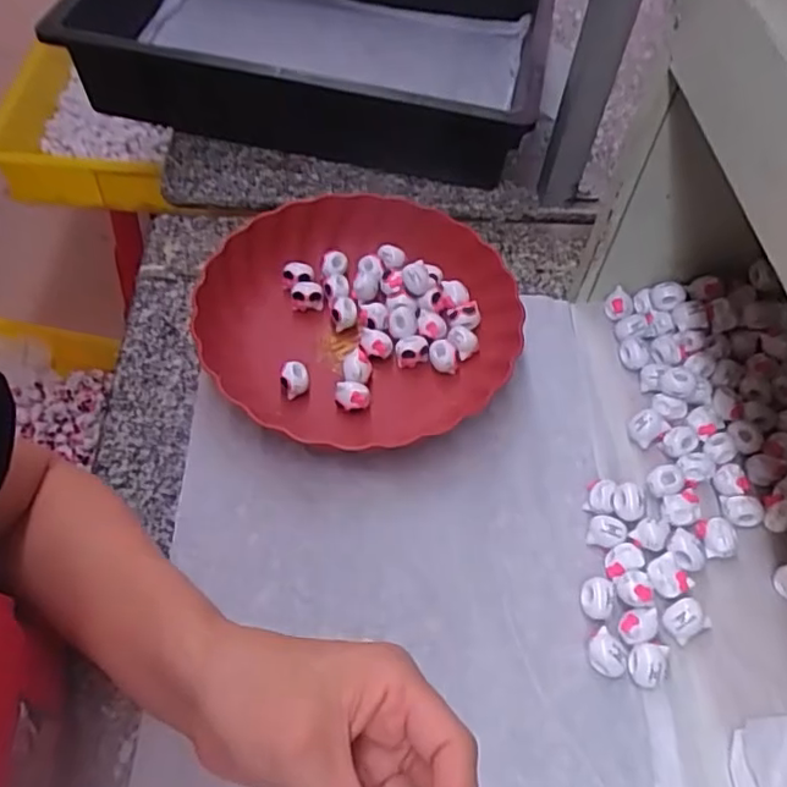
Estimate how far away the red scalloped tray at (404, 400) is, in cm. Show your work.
Endpoints: (190, 317), (525, 317)
Physical span ≈ 26.7 cm
Span in pixels = 525 - 190 = 335 px
Focal length ≈ 690 px
Depth = focal length * physical span / span in pixels = 690 * 26.7 / 335 = 55.0 cm
